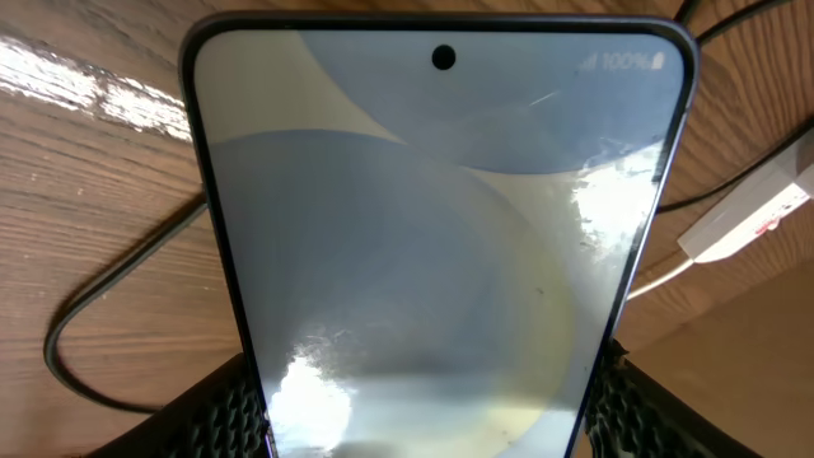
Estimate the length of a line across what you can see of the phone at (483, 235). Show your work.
Real span ~ 7.7 cm
Edges: (218, 235), (648, 235)
Span in the image = 648 - 218 = 430 px
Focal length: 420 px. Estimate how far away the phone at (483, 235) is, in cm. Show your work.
Depth = focal length * real span / span in the image = 420 * 7.7 / 430 = 7.5 cm
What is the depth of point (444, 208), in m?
0.07
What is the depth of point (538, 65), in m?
0.06
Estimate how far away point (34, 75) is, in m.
0.11
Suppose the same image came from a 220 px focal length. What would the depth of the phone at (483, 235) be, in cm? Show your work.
Depth = focal length * real span / span in the image = 220 * 7.7 / 430 = 3.9 cm
